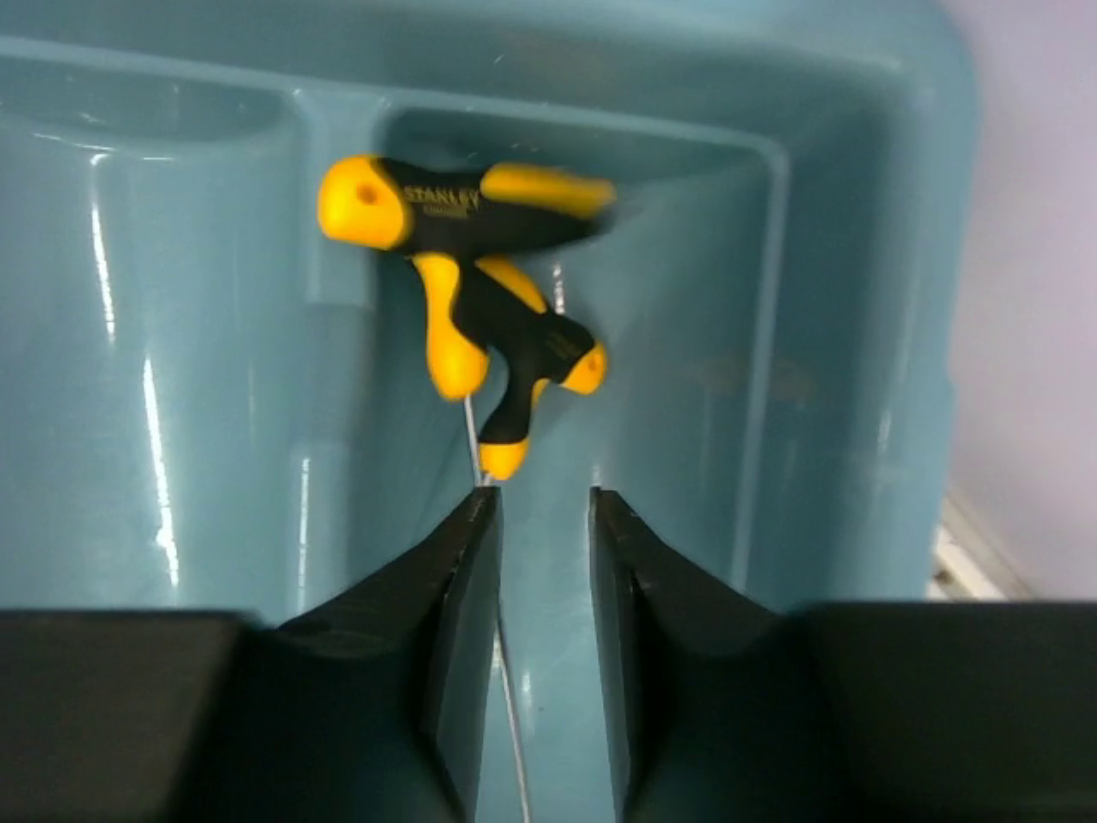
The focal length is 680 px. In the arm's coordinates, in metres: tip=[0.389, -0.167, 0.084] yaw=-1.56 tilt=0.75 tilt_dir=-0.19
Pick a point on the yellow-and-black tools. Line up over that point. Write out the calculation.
Yellow-and-black tools: at (455, 258)
Where the gripper would land: (517, 465)
Offset right in the image ~ -0.017 m
Offset up in the image ~ 0.055 m
Image right, in the arm's axes = (cos(yaw), sin(yaw)) = (cos(-1.56), sin(-1.56)) = (0.011, -1.000)
Image up, in the arm's axes = (-sin(yaw), cos(yaw)) = (1.000, 0.011)
Move = offset right * image right + offset up * image up = -0.017 * (0.011, -1.000) + 0.055 * (1.000, 0.011) = (0.055, 0.018) m
New position = tip + move = (0.389, -0.167) + (0.055, 0.018) = (0.444, -0.149) m
Distance to move = sqrt(0.055**2 + 0.018**2) = 0.058 m
Already lined up (within 0.02 m)? 0.058 >= 0.02, so no
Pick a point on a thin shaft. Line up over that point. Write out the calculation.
Thin shaft: at (506, 684)
Where the gripper would land: (517, 465)
Offset right in the image ~ -0.002 m
Offset up in the image ~ -0.076 m
Image right, in the arm's axes = (cos(yaw), sin(yaw)) = (cos(-1.56), sin(-1.56)) = (0.011, -1.000)
Image up, in the arm's axes = (-sin(yaw), cos(yaw)) = (1.000, 0.011)
Move = offset right * image right + offset up * image up = -0.002 * (0.011, -1.000) + (-0.076) * (1.000, 0.011) = (-0.076, 0.001) m
New position = tip + move = (0.389, -0.167) + (-0.076, 0.001) = (0.313, -0.166) m
Distance to move = sqrt((-0.076)**2 + 0.001**2) = 0.076 m
Already lined up (within 0.02 m)? 0.076 >= 0.02, so no
